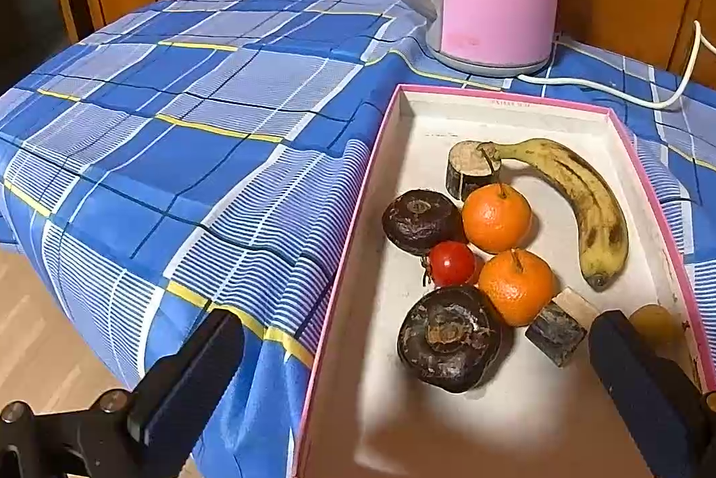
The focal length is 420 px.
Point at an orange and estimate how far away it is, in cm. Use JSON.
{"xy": [515, 287], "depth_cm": 18.5}
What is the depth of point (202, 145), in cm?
32.1
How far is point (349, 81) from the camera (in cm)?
40.2
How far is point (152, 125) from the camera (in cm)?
34.5
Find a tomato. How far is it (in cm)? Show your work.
Pixel: (451, 263)
Edges: (429, 265), (476, 259)
Size in the image = √((476 − 429)² + (265 − 259)²) = 47 px
Physical size ≈ 2.4 cm
Distance from the camera = focal length × physical size ÷ size in the image = 420 × 2.4 ÷ 47 = 21.4 cm
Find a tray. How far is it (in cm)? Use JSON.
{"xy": [544, 434], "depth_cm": 15.9}
